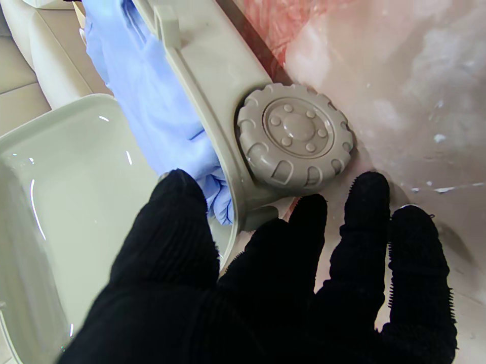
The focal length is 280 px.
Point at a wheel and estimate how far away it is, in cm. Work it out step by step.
Location: (295, 135)
Endpoints: (237, 119), (350, 157)
Size in pixels = √((350 − 237)² + (157 − 119)²) = 119 px
Actual size ≈ 5.5 cm
Distance from the camera = focal length × actual size ÷ size in pixels = 280 × 5.5 ÷ 119 = 12.9 cm
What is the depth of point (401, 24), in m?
0.101
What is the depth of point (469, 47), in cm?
8.7
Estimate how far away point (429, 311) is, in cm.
9.2
